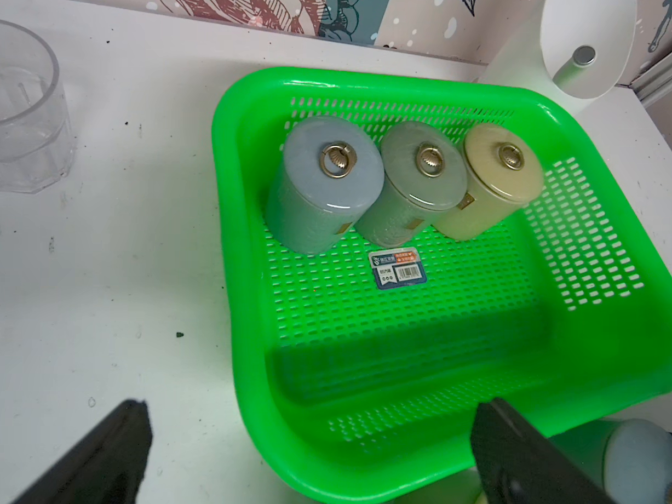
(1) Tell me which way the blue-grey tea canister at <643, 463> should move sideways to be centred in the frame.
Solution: left
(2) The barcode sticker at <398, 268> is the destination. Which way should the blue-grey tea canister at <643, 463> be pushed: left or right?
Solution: left
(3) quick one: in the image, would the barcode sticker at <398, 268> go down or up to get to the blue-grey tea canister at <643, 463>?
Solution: down
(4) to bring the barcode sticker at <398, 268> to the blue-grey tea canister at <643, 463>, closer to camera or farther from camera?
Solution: closer
